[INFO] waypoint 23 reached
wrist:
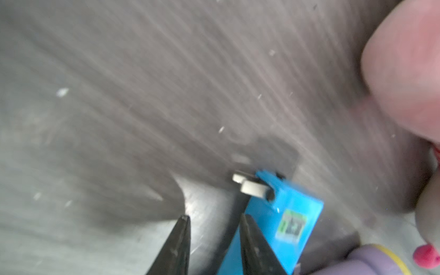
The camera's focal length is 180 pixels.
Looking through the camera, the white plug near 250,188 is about 96 millimeters away.
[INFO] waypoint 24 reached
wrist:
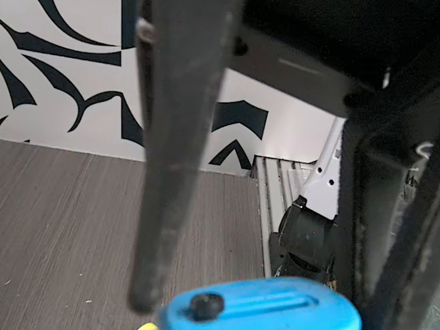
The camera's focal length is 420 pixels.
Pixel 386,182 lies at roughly 110 millimeters from the camera.
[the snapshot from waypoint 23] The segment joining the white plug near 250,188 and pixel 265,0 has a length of 87 millimeters.
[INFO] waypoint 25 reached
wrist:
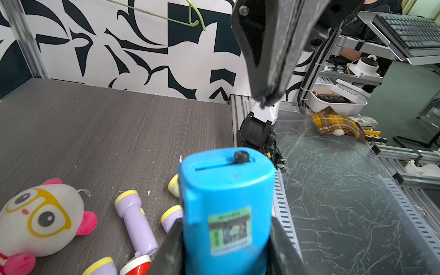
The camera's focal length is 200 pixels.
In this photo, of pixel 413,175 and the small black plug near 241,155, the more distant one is pixel 413,175.
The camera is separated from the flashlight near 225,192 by 66 millimeters.
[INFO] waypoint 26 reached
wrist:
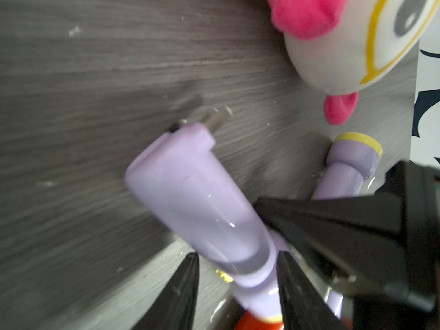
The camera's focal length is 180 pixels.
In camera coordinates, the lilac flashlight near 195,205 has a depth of 76 millimeters.
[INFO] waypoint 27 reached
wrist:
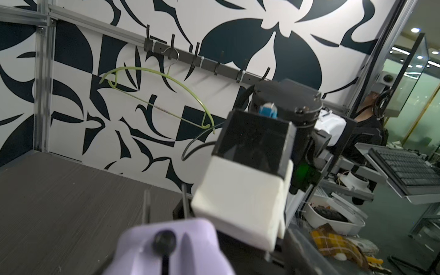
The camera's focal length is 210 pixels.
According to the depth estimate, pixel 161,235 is 69 millimeters from the camera.
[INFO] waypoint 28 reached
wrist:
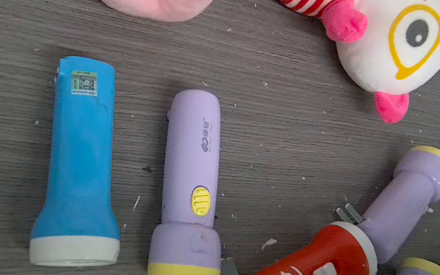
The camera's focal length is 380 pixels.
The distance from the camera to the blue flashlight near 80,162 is 204 millimeters.
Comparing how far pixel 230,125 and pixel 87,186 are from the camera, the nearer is pixel 87,186.
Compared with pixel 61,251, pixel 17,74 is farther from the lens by 51 millimeters.
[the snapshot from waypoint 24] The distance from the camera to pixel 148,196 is 76 millimeters.
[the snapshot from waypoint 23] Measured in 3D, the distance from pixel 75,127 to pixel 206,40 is 63 millimeters.
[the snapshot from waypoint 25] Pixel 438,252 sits 488 millimeters from the camera.
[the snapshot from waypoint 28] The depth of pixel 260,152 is 319 millimeters.
